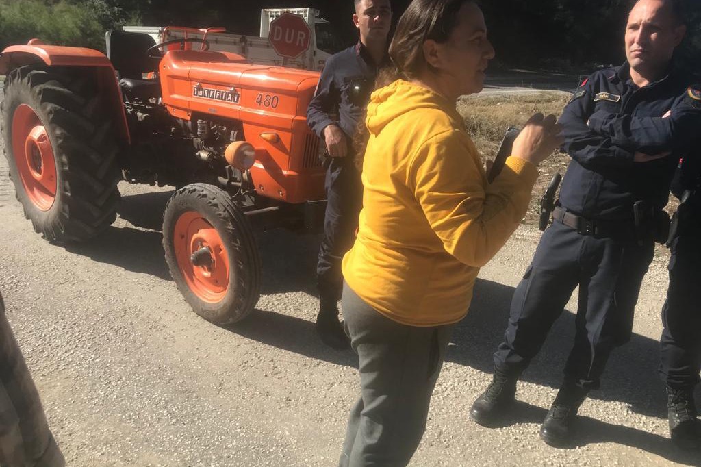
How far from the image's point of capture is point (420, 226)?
1501 millimetres

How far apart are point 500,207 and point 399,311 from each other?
1.35 feet

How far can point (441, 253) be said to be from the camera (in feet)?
5.07

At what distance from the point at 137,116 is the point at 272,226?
1879 mm

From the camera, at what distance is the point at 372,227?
5.32 ft

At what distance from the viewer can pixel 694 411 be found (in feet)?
8.47

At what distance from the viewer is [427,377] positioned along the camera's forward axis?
5.44 ft

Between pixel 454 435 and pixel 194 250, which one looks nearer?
pixel 454 435

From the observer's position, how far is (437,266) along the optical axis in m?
1.55

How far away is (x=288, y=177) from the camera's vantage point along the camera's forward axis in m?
3.38

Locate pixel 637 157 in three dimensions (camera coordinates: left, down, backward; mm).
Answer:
(-1138, -302, -2209)

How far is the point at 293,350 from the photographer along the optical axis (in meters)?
3.12

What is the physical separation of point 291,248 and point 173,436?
2324 mm

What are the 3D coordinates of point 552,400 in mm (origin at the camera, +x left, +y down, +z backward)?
(-1012, 837, -2789)

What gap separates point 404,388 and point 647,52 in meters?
1.69

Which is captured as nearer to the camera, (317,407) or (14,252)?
(317,407)

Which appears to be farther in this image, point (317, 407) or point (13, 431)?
point (317, 407)

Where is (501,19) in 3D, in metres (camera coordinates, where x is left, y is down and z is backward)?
(-8.92, -12.64, -32.94)

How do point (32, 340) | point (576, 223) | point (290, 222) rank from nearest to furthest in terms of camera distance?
point (576, 223), point (32, 340), point (290, 222)

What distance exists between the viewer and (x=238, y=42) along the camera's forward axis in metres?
5.07

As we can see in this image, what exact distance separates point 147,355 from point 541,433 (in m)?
2.02

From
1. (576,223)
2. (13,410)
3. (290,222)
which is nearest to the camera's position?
(13,410)

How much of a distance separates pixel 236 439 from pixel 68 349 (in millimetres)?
1204
